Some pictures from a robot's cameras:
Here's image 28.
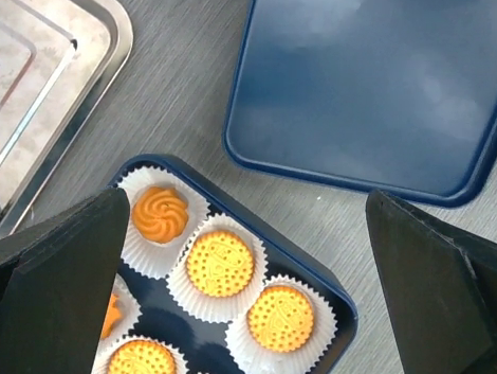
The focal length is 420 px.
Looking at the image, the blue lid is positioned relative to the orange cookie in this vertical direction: up.
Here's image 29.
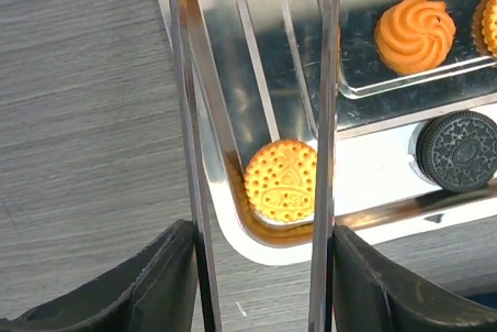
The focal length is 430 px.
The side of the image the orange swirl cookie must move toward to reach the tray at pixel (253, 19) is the left.
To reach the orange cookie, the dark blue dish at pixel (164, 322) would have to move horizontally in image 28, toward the right.
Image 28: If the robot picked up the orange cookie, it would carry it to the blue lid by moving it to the right in the frame.
